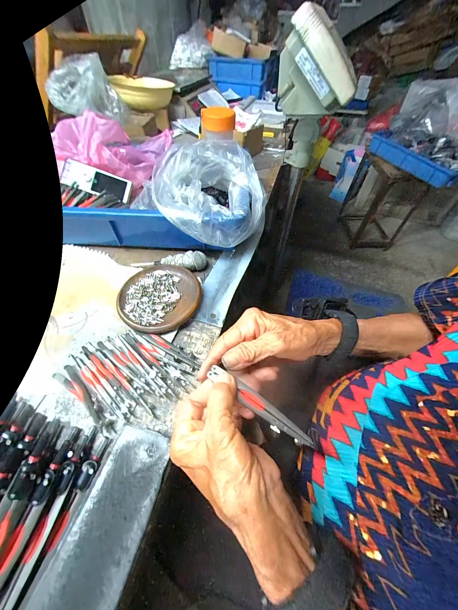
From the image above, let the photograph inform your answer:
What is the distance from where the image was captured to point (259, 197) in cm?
37.5

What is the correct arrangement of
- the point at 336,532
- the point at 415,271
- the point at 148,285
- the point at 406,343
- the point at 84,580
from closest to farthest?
the point at 84,580, the point at 336,532, the point at 406,343, the point at 148,285, the point at 415,271

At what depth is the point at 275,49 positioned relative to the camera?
1125mm

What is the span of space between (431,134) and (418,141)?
0.201ft

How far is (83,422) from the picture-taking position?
241 millimetres

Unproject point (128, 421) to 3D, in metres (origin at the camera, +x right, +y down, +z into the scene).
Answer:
(-0.105, 0.122, 0.244)

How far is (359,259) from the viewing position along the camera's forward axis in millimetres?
1400

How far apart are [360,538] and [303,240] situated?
58.45 inches

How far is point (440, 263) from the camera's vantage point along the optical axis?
4.410 feet

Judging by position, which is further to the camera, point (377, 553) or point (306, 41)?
point (306, 41)

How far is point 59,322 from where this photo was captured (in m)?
0.317

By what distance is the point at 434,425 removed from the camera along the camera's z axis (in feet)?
0.550

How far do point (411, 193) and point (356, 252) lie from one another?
0.662m

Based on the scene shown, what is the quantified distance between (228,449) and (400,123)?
5.031ft

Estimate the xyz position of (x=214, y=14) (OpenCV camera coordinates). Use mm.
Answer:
(-90, -1769, 1406)

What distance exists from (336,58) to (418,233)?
59.17 inches

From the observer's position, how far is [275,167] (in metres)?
0.644

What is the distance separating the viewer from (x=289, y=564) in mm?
137

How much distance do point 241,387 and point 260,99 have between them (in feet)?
4.556

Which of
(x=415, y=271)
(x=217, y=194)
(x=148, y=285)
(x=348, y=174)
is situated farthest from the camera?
(x=348, y=174)

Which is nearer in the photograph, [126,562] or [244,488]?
[244,488]

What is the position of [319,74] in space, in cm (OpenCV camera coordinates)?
(15.6, -39.8, 39.8)

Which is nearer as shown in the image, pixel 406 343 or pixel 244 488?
pixel 244 488
